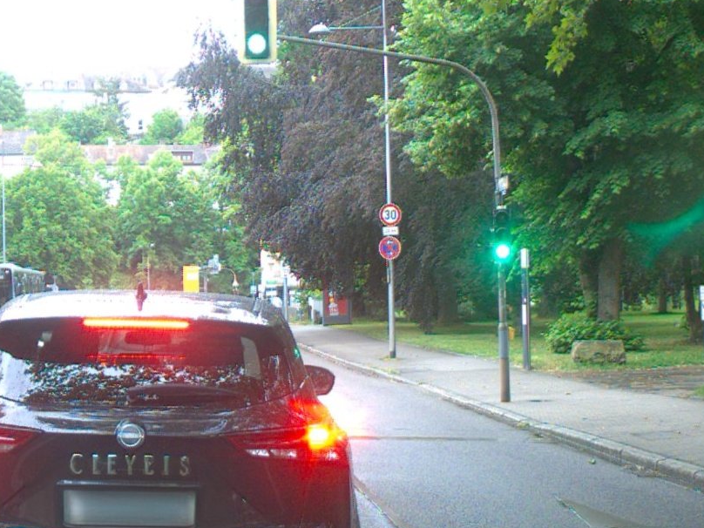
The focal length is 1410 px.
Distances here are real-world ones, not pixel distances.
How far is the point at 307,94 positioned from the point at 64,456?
5460cm

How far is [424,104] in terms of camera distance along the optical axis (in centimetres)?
3490

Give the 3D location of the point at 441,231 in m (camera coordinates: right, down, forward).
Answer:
(3.30, -1.18, 53.64)

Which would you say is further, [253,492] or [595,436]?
[595,436]

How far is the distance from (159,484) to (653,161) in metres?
29.5

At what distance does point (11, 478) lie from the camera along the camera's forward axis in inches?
196

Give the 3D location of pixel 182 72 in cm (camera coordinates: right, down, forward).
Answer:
(-771, -832, 6401)

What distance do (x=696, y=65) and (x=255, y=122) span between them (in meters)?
28.5

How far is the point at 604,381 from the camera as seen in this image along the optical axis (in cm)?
2705

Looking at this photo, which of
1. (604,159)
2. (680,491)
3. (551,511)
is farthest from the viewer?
(604,159)

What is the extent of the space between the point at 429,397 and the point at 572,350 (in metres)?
10.8

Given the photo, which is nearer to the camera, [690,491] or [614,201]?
[690,491]

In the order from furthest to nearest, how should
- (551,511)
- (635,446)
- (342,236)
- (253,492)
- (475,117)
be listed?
(342,236) → (475,117) → (635,446) → (551,511) → (253,492)

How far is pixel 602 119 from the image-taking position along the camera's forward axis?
110 feet

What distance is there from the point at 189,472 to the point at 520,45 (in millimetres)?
29331

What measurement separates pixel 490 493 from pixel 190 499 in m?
7.65

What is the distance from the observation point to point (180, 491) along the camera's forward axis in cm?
507

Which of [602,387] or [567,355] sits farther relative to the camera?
[567,355]

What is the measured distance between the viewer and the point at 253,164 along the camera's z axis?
214ft

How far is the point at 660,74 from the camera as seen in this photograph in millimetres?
34617

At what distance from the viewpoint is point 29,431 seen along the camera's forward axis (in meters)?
5.04

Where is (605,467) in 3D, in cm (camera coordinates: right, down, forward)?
(259, 200, 1479)

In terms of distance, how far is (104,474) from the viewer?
502 centimetres
